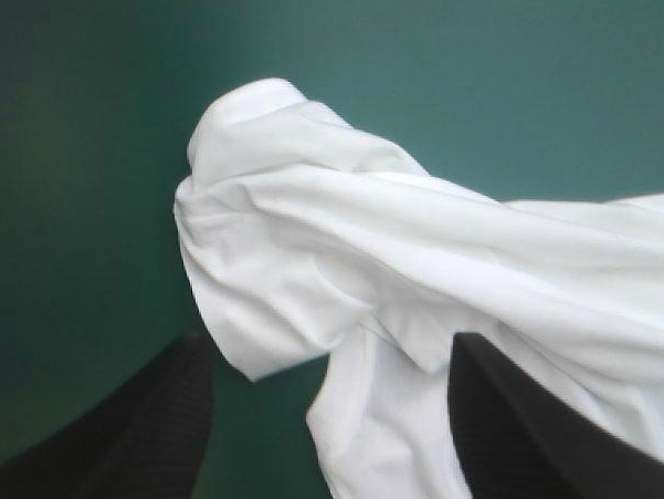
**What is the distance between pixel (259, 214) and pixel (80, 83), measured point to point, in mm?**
142

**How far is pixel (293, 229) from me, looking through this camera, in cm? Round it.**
32

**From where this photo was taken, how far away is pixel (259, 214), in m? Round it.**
0.31

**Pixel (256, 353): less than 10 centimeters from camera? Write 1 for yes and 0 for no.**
0

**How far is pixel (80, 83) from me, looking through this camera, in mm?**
335

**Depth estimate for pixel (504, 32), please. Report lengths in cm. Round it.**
33

